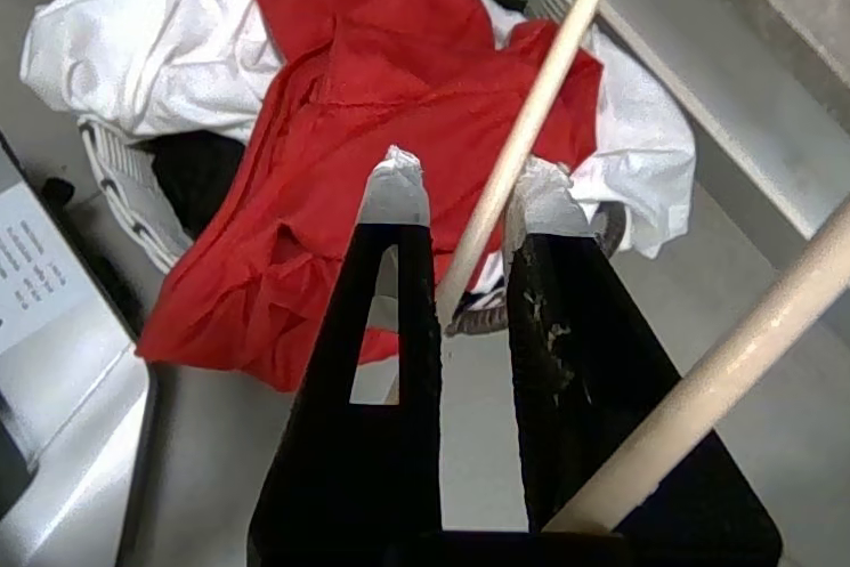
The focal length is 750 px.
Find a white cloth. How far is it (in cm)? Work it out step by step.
Location: (148, 48)
Edges: (39, 7), (261, 18)
Apparent size = sqrt((261 - 39)**2 + (18 - 7)**2) = 222 px
True size ~ 14.3 cm
Distance from the camera = focal length * true size / apparent size = 750 * 14.3 / 222 = 48.3 cm
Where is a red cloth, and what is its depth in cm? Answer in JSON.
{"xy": [396, 77], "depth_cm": 43.8}
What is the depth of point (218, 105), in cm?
48.9
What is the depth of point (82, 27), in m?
0.47
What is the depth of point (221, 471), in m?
0.73
